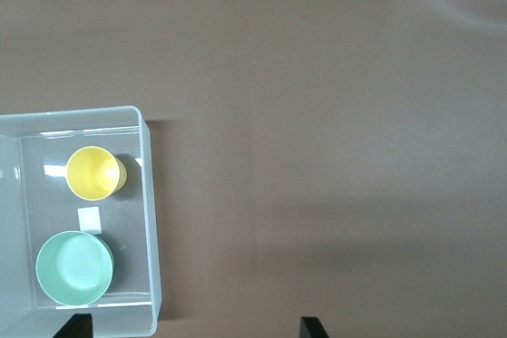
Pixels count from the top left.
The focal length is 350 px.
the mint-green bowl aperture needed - 11.7 cm.
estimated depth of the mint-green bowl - 59.0 cm.
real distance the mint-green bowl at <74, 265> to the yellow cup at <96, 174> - 15.9 cm.
